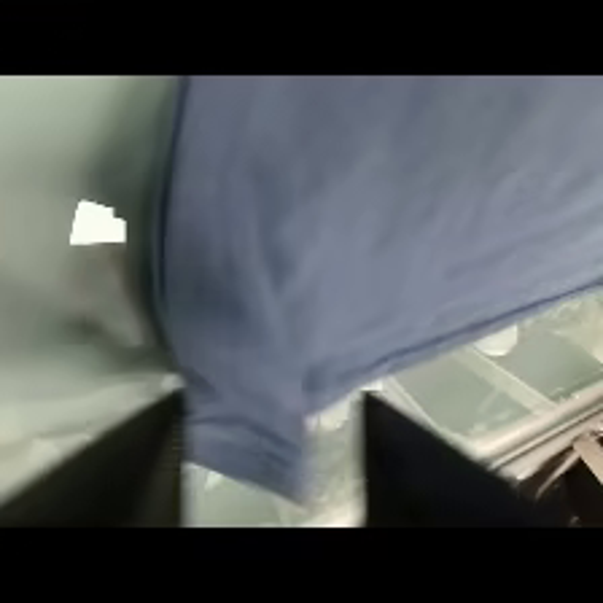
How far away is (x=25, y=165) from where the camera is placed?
0.363 ft

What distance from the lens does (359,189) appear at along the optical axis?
16.4 centimetres

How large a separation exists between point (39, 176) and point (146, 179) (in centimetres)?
2.1

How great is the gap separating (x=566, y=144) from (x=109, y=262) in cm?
15.2

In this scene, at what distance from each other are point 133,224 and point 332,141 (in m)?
0.05

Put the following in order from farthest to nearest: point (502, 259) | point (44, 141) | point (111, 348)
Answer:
1. point (502, 259)
2. point (111, 348)
3. point (44, 141)

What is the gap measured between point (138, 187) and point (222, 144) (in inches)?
0.74

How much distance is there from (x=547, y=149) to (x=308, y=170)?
9.6 cm

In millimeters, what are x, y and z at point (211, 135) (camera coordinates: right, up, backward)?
(-14, 35, -127)

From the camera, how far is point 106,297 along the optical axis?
0.465ft

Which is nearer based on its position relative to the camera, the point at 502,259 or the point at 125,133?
the point at 125,133

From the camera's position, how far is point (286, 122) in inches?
5.33

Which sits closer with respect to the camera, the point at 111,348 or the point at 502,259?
the point at 111,348

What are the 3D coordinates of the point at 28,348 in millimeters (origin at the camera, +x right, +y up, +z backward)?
(-55, -8, -140)

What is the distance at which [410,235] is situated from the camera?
19.1 centimetres

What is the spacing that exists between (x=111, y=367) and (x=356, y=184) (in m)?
0.08

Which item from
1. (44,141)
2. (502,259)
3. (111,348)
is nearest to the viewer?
(44,141)

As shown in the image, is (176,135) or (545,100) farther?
(545,100)

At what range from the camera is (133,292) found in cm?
14.5

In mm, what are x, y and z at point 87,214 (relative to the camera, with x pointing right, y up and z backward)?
(-37, 19, -124)

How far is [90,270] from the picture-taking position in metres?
0.13

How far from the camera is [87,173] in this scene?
118 millimetres

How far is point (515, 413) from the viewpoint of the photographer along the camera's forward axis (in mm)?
386
